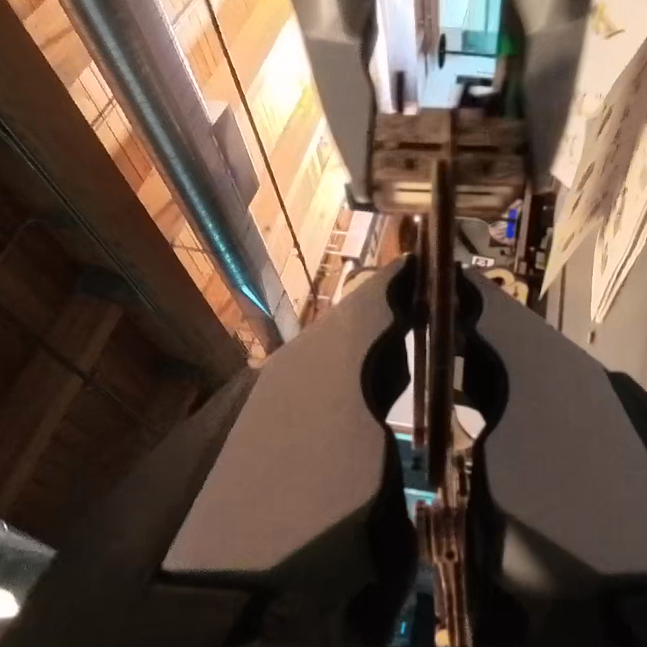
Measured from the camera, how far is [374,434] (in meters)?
0.083

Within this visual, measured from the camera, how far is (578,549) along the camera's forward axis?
0.061 m

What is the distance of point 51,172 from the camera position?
3.088 meters

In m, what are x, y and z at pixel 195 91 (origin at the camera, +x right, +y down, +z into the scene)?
(-0.648, -1.287, 3.222)

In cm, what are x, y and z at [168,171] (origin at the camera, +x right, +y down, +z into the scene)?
(-84.1, -89.3, 345.1)

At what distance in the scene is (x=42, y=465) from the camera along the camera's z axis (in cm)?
388.2

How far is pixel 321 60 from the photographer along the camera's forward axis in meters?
0.135

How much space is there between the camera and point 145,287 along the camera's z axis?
3.903 metres

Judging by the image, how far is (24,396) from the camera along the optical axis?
11.632 ft

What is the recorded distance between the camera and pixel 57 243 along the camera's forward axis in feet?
12.233

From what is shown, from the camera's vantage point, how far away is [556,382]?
8.6 cm

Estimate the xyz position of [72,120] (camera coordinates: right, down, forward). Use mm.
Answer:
(-1146, -983, 2950)
